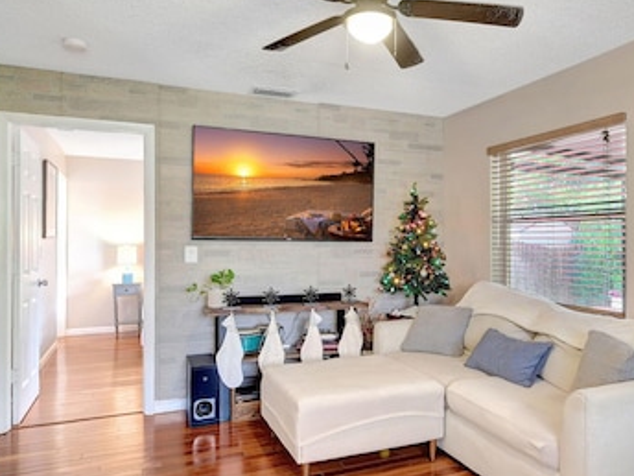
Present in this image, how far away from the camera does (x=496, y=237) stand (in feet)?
14.7

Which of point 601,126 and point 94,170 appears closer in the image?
point 601,126

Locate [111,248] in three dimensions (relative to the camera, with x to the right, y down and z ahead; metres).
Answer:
(-2.80, 0.13, 8.01)

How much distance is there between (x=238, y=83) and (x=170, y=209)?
44.3 inches

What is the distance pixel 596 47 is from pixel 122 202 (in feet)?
21.8

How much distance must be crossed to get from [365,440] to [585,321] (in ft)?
4.89

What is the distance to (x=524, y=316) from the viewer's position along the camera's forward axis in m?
3.61

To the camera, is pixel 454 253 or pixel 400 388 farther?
pixel 454 253

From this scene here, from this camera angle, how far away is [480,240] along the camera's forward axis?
469 cm

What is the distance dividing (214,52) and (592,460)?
10.3 feet

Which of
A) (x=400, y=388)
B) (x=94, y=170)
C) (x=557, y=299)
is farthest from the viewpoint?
(x=94, y=170)

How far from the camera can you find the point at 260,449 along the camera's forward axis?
362cm

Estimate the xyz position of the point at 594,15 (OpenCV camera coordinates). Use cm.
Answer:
(150, -120, 271)

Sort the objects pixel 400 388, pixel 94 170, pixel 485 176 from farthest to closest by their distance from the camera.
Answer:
pixel 94 170 → pixel 485 176 → pixel 400 388

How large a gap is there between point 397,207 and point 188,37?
98.0 inches

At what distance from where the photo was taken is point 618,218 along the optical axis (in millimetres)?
3282

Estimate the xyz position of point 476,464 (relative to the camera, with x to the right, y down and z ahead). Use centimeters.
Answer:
(91, 127, 300)

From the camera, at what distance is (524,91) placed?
13.3 feet

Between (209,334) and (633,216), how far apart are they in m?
3.27

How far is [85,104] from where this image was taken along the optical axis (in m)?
4.26

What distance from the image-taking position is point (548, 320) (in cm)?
338

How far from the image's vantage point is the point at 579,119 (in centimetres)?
351

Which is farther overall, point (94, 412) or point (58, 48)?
point (94, 412)
